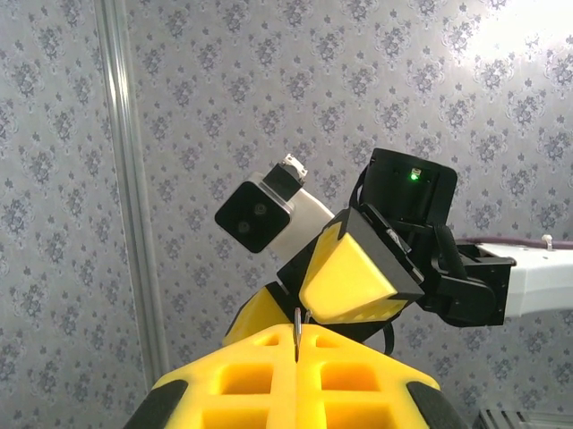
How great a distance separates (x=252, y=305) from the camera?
20.7cm

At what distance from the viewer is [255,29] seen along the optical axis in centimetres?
65.4

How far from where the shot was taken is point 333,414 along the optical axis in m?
0.058

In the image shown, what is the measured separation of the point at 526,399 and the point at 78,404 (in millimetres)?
875

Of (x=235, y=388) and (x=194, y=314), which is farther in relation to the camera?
(x=194, y=314)

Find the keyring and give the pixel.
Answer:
[296, 323]

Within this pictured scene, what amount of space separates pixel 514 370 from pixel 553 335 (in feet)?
0.345

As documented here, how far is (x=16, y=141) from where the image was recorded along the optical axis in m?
0.497

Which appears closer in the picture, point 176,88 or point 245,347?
point 245,347

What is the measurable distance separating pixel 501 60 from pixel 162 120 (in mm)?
646

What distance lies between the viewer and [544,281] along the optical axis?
298 millimetres

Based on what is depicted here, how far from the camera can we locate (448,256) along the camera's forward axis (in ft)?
0.929

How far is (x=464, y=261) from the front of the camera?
0.297 m

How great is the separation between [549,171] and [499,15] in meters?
0.289

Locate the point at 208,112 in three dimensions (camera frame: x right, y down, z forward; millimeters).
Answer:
(-165, -206, 700)

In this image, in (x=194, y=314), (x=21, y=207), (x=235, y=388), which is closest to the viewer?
(x=235, y=388)

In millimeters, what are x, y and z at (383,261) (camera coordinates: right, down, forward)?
(45, 22, 169)

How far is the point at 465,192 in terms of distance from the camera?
66.4 cm
